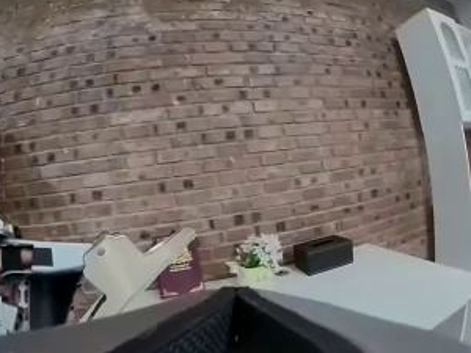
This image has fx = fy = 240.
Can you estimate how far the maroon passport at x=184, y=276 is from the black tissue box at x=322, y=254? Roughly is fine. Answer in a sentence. A string stretched from the black tissue box at x=322, y=254 to the maroon passport at x=184, y=276 would measure 514 millimeters.
